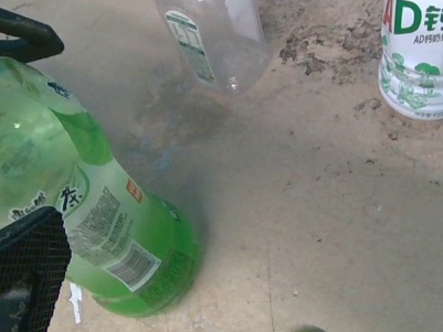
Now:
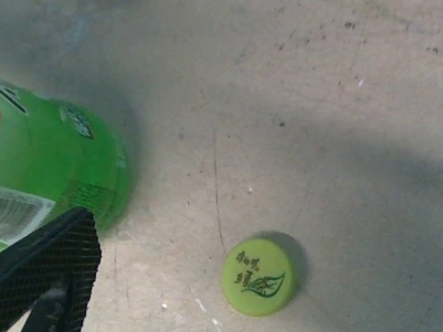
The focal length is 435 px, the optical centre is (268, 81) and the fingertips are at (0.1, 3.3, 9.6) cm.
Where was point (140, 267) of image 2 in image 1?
out of view
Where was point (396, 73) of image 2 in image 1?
[406, 201]
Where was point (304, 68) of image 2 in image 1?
[335, 196]
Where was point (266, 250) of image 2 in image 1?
out of view
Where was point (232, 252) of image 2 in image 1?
out of view
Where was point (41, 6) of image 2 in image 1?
[136, 140]
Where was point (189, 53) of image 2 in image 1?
[248, 181]
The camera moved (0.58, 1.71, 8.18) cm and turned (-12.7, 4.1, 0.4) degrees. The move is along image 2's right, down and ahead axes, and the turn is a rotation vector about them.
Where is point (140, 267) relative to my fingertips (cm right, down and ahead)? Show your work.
In image 1: out of view, so can't triangulate
Estimated depth ≈ 19.0 cm
Right of the camera = (x - centre x) × depth / focal length = (140 - 268) × 19.0 / 435 = -5.6 cm
Down from the camera = (y - centre y) × depth / focal length = (267 - 81) × 19.0 / 435 = 8.1 cm
Offset = (right, down, depth) - fingertips = (-5.6, 8.1, 19.0) - (0.1, 3.3, 9.6) = (-5.7, 4.8, 9.4) cm
Is that point where the fingertips would close? no
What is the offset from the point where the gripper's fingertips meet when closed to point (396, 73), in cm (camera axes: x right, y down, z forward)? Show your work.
In image 1: (406, 201)
Lens distortion: small
With the camera's turn undone = (406, 201) rotated by (12.7, -4.1, -0.4) degrees = (369, 100)
Parallax in x = 369 - 396 = -27 px
Pixels from centre = 369 - 268 = 101 px
Depth = (focal length × move right - pixels from centre × move ahead) / parallax = (435 × 0.58 - 101 × 8.18) / (-27) = (252.3 - 826.18) / (-27) = -573.88 / (-27) = 21.3 cm
Right of the camera = (x - centre x) × depth / focal length = (396 - 268) × 21.3 / 435 = 6.3 cm
Down from the camera = (y - centre y) × depth / focal length = (73 - 81) × 21.3 / 435 = -0.4 cm
Offset = (right, down, depth) - fingertips = (6.3, -0.4, 21.3) - (0.1, 3.3, 9.6) = (6.2, -3.7, 11.7) cm
Is that point where the fingertips would close? no
